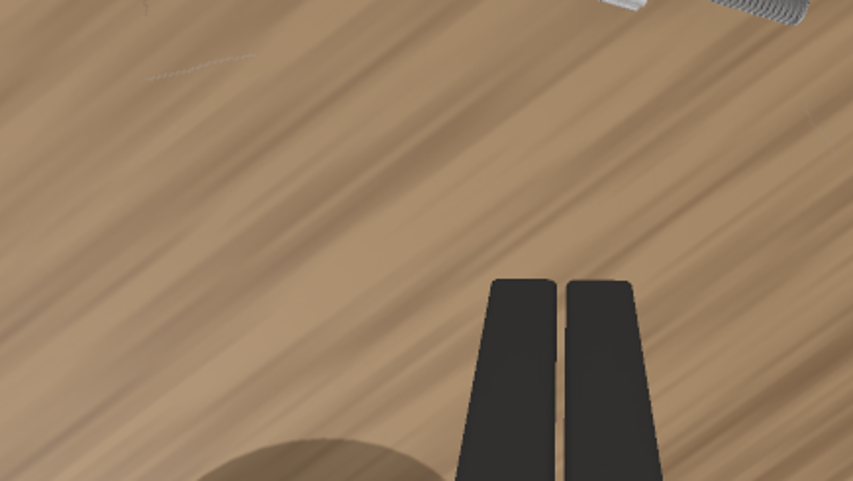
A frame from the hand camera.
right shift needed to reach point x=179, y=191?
Nope
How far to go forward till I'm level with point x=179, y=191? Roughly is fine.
Still 6 centimetres.
